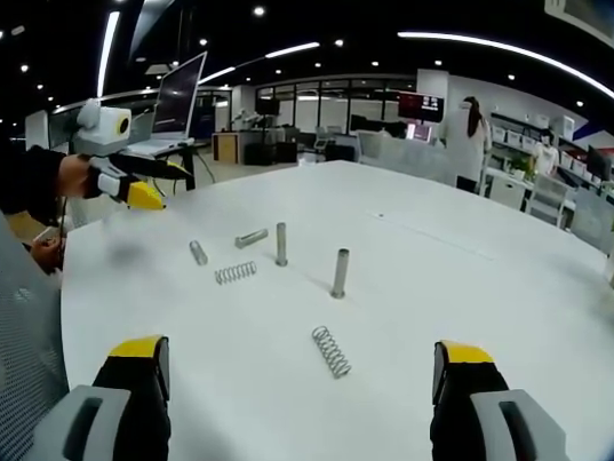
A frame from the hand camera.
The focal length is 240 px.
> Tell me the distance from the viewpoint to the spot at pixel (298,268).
approximately 31.9 cm
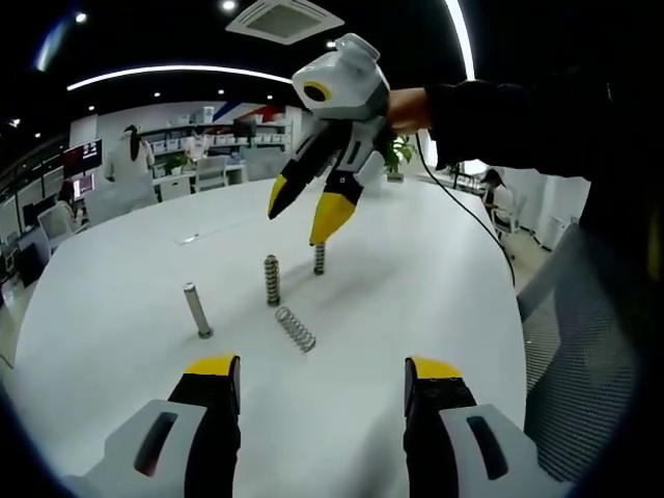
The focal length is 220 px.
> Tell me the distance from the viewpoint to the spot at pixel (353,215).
approximately 57.5 cm
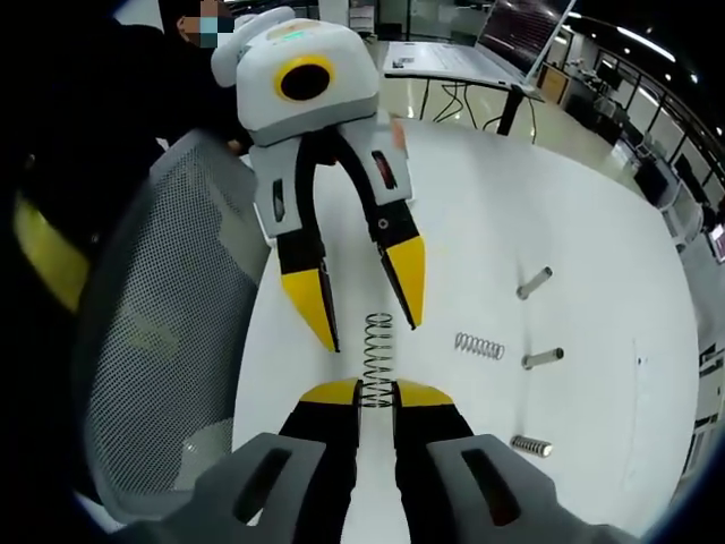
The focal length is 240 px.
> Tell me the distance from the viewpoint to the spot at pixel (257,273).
approximately 29.1 cm
